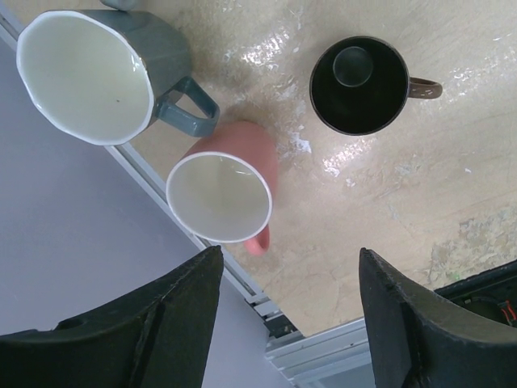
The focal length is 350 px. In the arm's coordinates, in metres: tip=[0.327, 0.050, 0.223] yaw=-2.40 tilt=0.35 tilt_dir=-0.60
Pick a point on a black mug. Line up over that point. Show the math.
Black mug: pixel (364, 85)
Going straight down, the gripper lands at: (317, 117)
Offset right in the image ≈ 0.042 m
Offset up in the image ≈ 0.034 m
Image right, in the arm's axes = (cos(yaw), sin(yaw)) = (cos(-2.40), sin(-2.40)) = (-0.737, -0.675)
Image up, in the arm's axes = (-sin(yaw), cos(yaw)) = (0.675, -0.737)
Move = offset right × image right + offset up × image up = 0.042 × (-0.737, -0.675) + 0.034 × (0.675, -0.737) = (-0.008, -0.053) m
Goal = tip + move = (0.327, 0.050) + (-0.008, -0.053) = (0.319, -0.003) m
Length of the move = √((-0.008)² + (-0.053)²) = 0.054 m
Lined up before the move (within 0.02 m)? 0.054 ≥ 0.02, so no
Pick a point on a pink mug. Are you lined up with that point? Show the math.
Pink mug: pixel (221, 183)
Going straight down, the gripper lands at: (317, 117)
Offset right in the image ≈ -0.091 m
Offset up in the image ≈ -0.059 m
Image right, in the arm's axes = (cos(yaw), sin(yaw)) = (cos(-2.40), sin(-2.40)) = (-0.737, -0.675)
Image up, in the arm's axes = (-sin(yaw), cos(yaw)) = (0.675, -0.737)
Move = offset right × image right + offset up × image up = -0.091 × (-0.737, -0.675) + (-0.059) × (0.675, -0.737) = (0.027, 0.105) m
Goal = tip + move = (0.327, 0.050) + (0.027, 0.105) = (0.354, 0.155) m
Length of the move = √(0.027² + 0.105²) = 0.108 m
Lined up (within 0.02 m)? 0.108 ≥ 0.02, so no
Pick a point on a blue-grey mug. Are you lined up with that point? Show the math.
Blue-grey mug: pixel (105, 60)
Going straight down, the gripper lands at: (317, 117)
Offset right in the image ≈ -0.151 m
Offset up in the image ≈ 0.059 m
Image right, in the arm's axes = (cos(yaw), sin(yaw)) = (cos(-2.40), sin(-2.40)) = (-0.737, -0.675)
Image up, in the arm's axes = (-sin(yaw), cos(yaw)) = (0.675, -0.737)
Move = offset right × image right + offset up × image up = -0.151 × (-0.737, -0.675) + 0.059 × (0.675, -0.737) = (0.151, 0.058) m
Goal = tip + move = (0.327, 0.050) + (0.151, 0.058) = (0.478, 0.108) m
Length of the move = √(0.151² + 0.058²) = 0.162 m
Lined up (within 0.02 m)? 0.162 ≥ 0.02, so no
